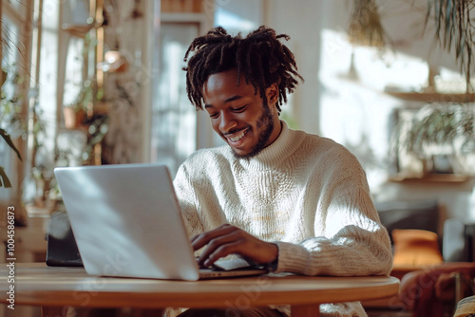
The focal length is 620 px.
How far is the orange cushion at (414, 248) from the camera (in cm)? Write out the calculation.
Edges: (393, 259), (442, 259)
Actual span ≈ 37.5 cm
Span in pixels = 442 - 393 = 49 px
Distance from the camera = focal length · actual span / span in pixels = 620 · 37.5 / 49 = 474.5 cm
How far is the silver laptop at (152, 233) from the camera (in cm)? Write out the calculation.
Edges: (54, 169), (266, 272)
Actual span ≈ 40.4 cm
Span in pixels = √((266 - 54)² + (272 - 169)²) = 236 px
Distance from the camera = focal length · actual span / span in pixels = 620 · 40.4 / 236 = 106.1 cm
